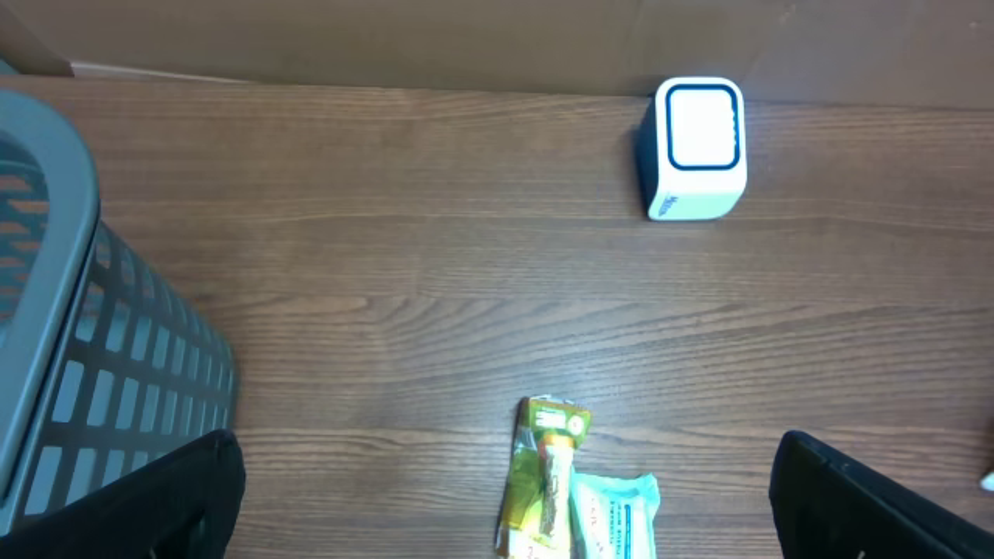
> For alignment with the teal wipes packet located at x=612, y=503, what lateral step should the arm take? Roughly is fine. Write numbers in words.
Nine centimetres to the right.
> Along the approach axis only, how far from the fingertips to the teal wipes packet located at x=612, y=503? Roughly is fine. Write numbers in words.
Twenty-two centimetres.
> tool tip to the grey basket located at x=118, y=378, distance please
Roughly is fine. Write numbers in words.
Twenty-six centimetres.
